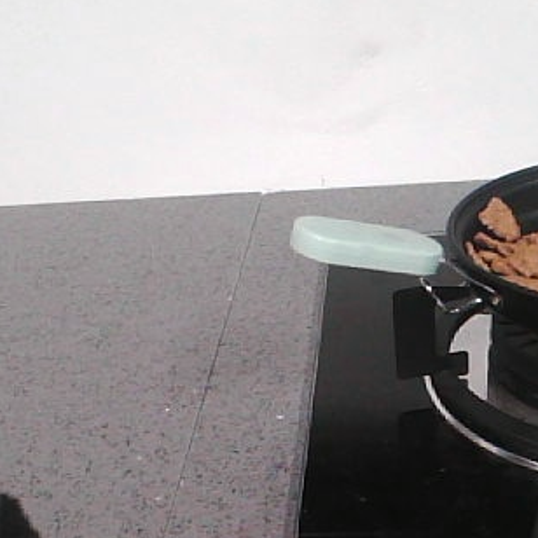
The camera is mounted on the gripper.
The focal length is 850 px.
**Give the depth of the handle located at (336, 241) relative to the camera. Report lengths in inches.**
13.1

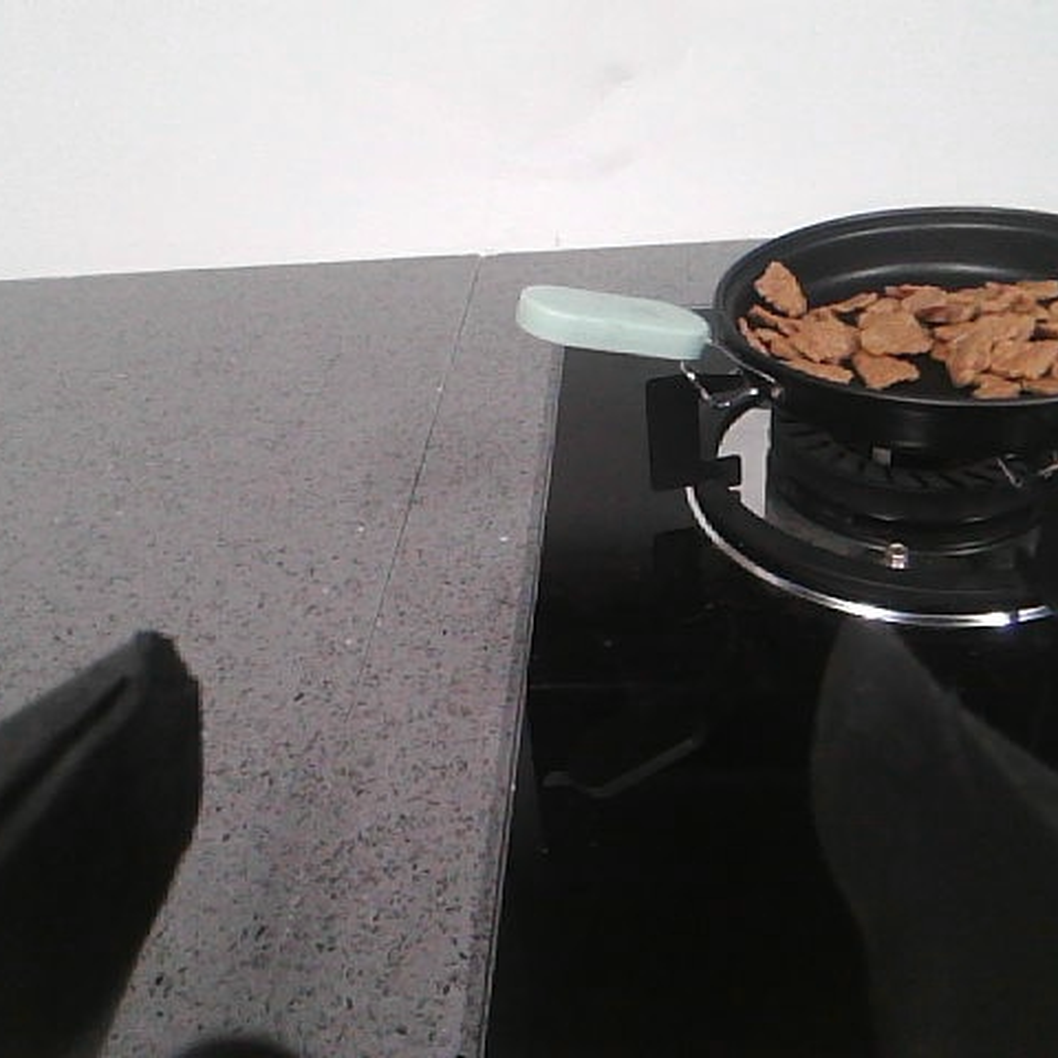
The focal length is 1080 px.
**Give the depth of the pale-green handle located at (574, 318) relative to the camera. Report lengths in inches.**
13.1

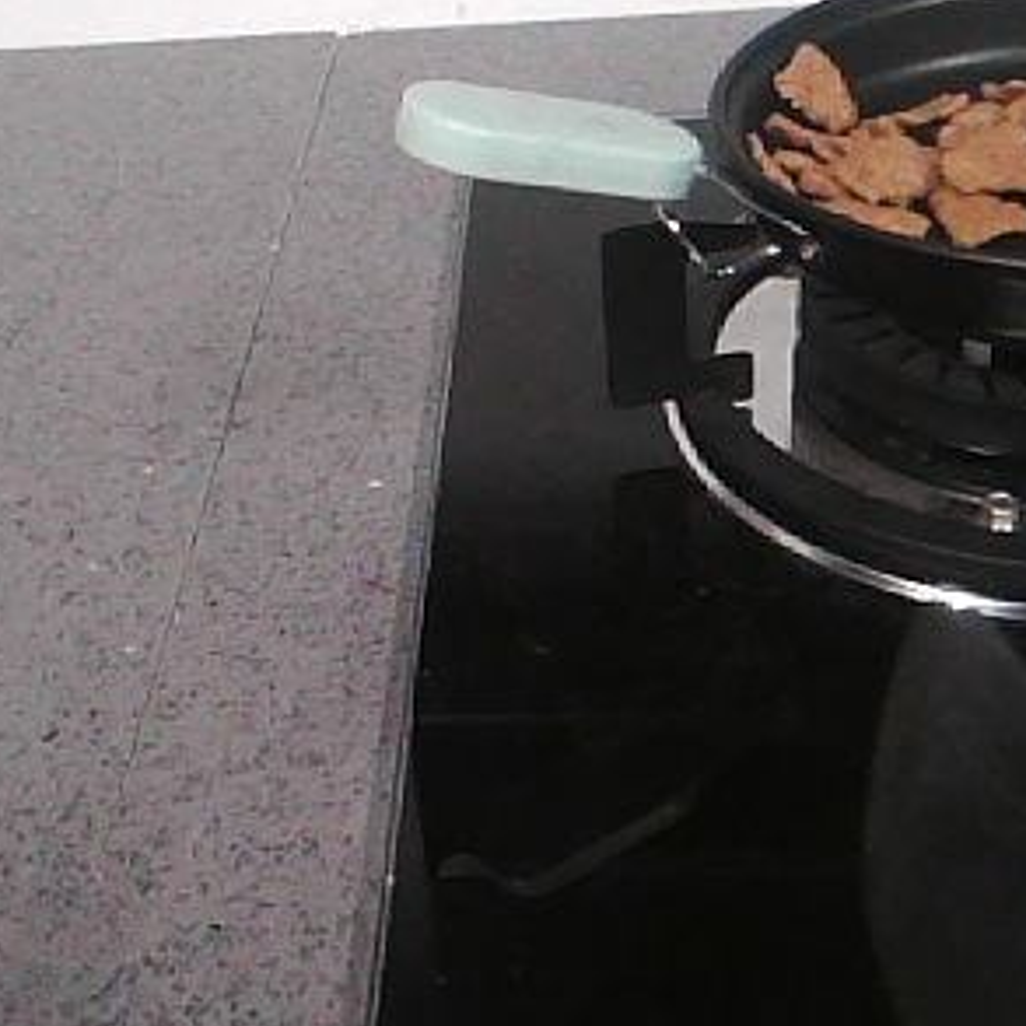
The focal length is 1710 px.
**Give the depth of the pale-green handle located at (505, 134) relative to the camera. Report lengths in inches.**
13.1

